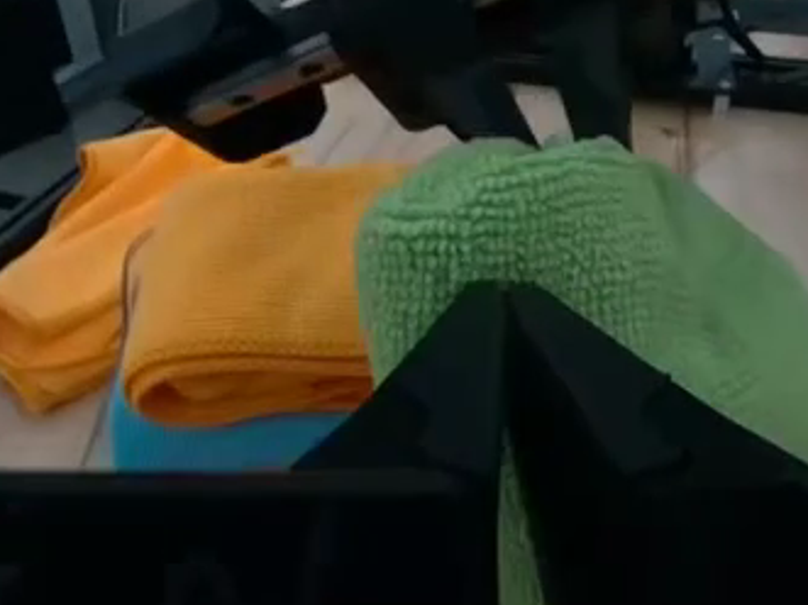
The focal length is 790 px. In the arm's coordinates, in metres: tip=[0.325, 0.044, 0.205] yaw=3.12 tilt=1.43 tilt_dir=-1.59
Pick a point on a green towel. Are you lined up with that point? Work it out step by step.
Green towel: pixel (565, 218)
Spot straight below the gripper: below the picture
Offset right in the picture ≈ 0.007 m
Offset up in the picture ≈ 0.010 m
Picture right, in the arm's axes = (cos(yaw), sin(yaw)) = (cos(3.12), sin(3.12)) = (-1.000, 0.022)
Picture up, in the arm's axes = (-sin(yaw), cos(yaw)) = (-0.022, -1.000)
Move = offset right × picture right + offset up × picture up = 0.007 × (-1.000, 0.022) + 0.010 × (-0.022, -1.000) = (-0.007, -0.010) m
Target = tip + move = (0.325, 0.044) + (-0.007, -0.010) = (0.318, 0.034) m
Length of the move = √((-0.007)² + (-0.010)²) = 0.012 m
Lined up (within 0.02 m)? 0.012 < 0.02, so yes
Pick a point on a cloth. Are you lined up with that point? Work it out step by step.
Cloth: pixel (245, 352)
Spot straight below the gripper: below the picture
Offset right in the picture ≈ -0.071 m
Offset up in the picture ≈ 0.103 m
Picture right, in the arm's axes = (cos(yaw), sin(yaw)) = (cos(3.12), sin(3.12)) = (-1.000, 0.022)
Picture up, in the arm's axes = (-sin(yaw), cos(yaw)) = (-0.022, -1.000)
Move = offset right × picture right + offset up × picture up = -0.071 × (-1.000, 0.022) + 0.103 × (-0.022, -1.000) = (0.069, -0.105) m
Target = tip + move = (0.325, 0.044) + (0.069, -0.105) = (0.394, -0.061) m
Length of the move = √(0.069² + (-0.105)²) = 0.126 m
Lined up (within 0.02 m)? 0.126 ≥ 0.02, so no
